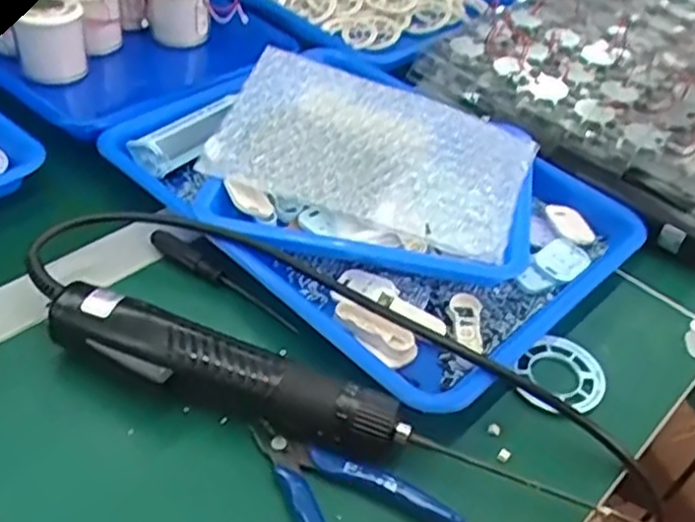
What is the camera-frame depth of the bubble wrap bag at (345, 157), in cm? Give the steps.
Edge pixels: (227, 112), (515, 207)
Real size parallel to the image plane ≈ 21.6 cm
Apparent size = √((515 − 227)² + (207 − 112)²) = 303 px
Focal length ≈ 740 px
Depth = focal length × real size / apparent size = 740 × 21.6 / 303 = 52.8 cm
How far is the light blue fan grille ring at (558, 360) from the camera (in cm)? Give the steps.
Edge pixels: (516, 371), (604, 371)
Real size parallel to the image plane ≈ 5.4 cm
Apparent size = 604 − 516 = 88 px
Depth = focal length × real size / apparent size = 740 × 5.4 / 88 = 45.4 cm
